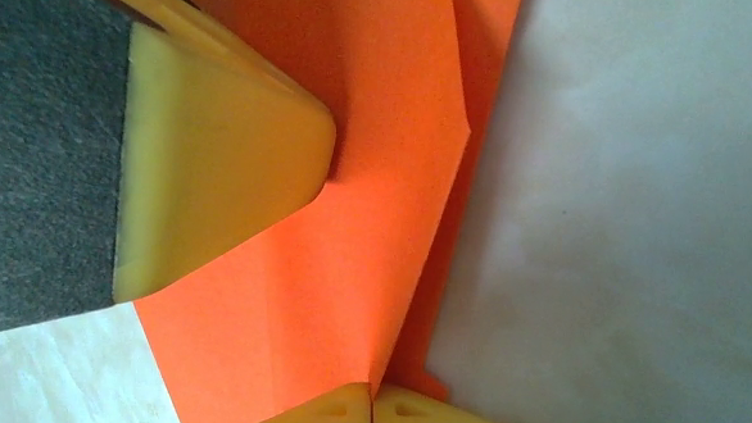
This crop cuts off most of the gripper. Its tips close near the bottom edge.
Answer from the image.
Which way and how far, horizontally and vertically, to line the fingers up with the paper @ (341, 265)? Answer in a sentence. The planar move that aligns the end effector with the paper @ (341, 265) is 5 millimeters to the left and 25 millimeters up.
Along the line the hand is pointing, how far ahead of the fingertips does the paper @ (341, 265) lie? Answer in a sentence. Along the tool axis, the paper @ (341, 265) sits beyond the tool tip by 10 millimeters.
